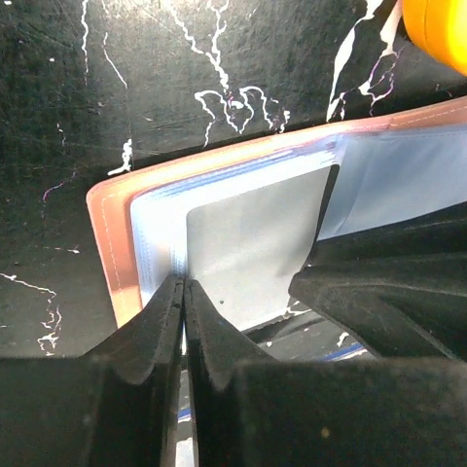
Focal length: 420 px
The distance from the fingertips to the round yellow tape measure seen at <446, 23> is 10.7cm.
